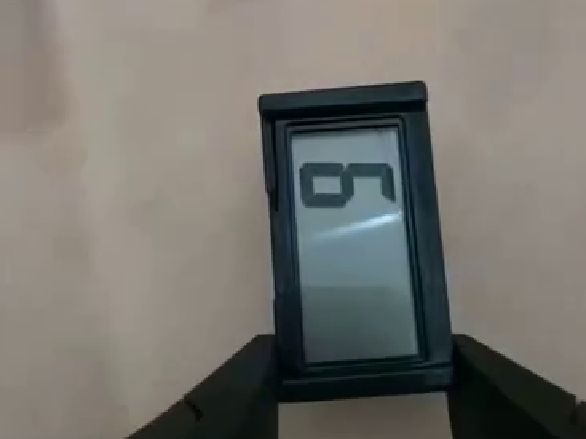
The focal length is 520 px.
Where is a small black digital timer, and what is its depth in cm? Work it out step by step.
Location: (360, 280)
Endpoints: (342, 88), (368, 395)
Size in the image = √((368 − 342)² + (395 − 88)²) = 308 px
Actual size ≈ 5.8 cm
Distance from the camera = focal length × actual size ÷ size in the image = 520 × 5.8 ÷ 308 = 9.8 cm
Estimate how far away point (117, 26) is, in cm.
14.2
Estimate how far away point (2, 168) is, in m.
0.14
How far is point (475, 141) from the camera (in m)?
0.13
